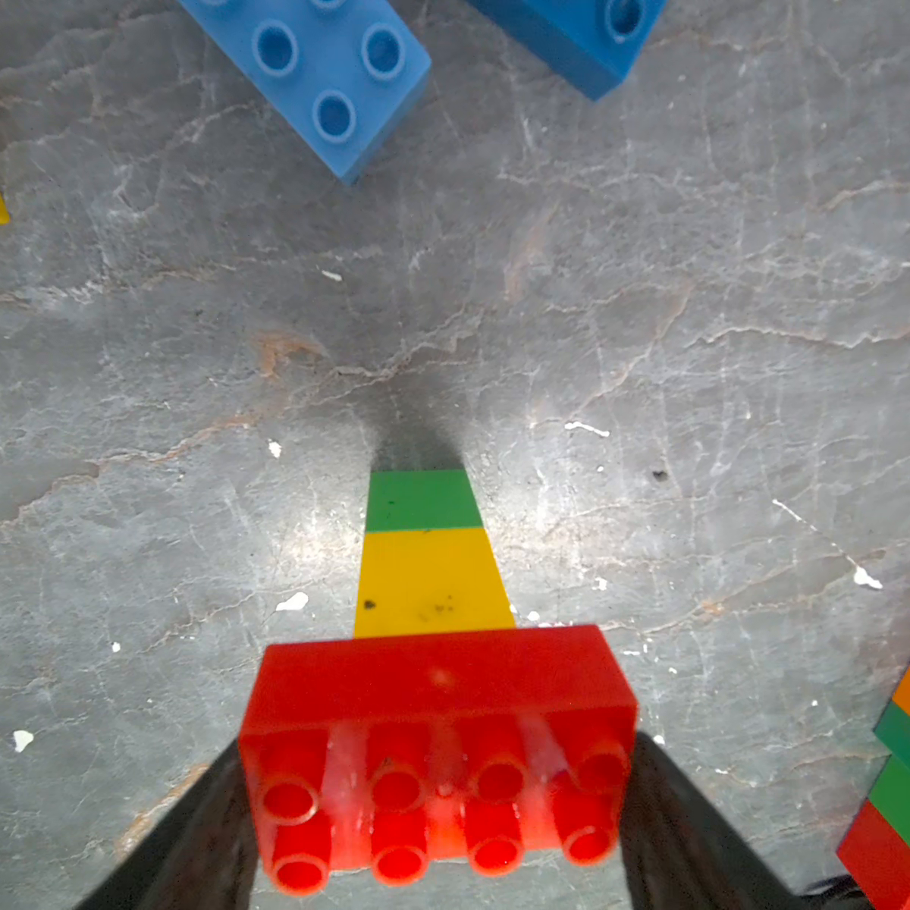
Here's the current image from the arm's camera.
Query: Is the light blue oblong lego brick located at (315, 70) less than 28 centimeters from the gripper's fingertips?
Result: Yes.
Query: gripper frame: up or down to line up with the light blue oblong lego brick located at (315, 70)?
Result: Up.
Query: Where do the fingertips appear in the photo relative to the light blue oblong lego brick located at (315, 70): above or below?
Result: Below.
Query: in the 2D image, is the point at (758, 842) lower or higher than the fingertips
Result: Lower.
